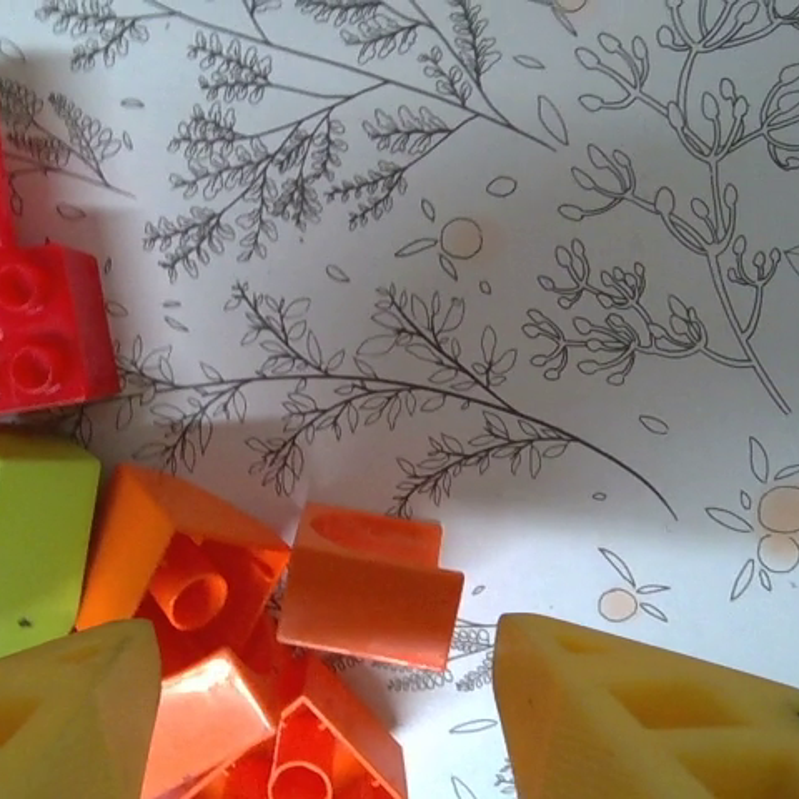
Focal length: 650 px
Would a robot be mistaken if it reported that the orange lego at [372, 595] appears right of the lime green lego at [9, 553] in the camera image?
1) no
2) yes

1) no

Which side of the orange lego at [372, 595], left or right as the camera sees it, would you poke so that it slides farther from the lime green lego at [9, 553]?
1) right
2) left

2) left

